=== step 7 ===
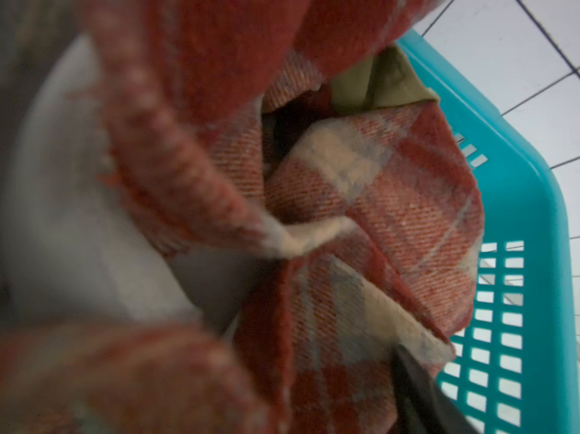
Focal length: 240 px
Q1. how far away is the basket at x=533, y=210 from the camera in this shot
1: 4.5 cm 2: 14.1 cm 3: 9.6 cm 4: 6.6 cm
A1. 2

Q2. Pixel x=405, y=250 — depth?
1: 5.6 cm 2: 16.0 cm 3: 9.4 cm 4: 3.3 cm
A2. 3

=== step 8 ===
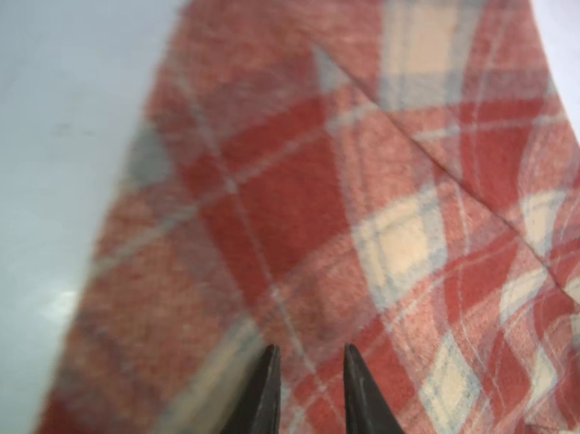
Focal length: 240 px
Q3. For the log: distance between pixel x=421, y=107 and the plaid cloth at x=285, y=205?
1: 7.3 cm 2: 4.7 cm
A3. 1

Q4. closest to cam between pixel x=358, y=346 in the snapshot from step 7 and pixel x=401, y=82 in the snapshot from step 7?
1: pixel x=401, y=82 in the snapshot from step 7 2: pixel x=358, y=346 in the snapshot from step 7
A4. 2

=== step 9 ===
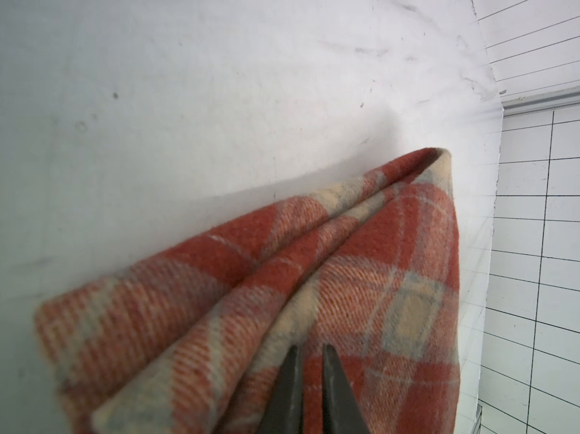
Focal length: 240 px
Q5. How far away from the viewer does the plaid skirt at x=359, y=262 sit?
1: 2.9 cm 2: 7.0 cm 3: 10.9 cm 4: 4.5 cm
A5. 3

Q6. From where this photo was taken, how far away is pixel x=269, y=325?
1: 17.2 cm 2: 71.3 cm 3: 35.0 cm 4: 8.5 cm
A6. 4

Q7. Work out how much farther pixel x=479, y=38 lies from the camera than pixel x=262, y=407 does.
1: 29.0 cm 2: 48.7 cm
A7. 1

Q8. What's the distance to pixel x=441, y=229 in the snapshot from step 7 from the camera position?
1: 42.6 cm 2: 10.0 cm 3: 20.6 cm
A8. 2

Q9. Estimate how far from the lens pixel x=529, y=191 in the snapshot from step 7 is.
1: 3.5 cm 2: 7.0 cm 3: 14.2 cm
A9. 3

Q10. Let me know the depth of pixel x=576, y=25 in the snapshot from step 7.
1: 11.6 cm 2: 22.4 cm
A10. 1

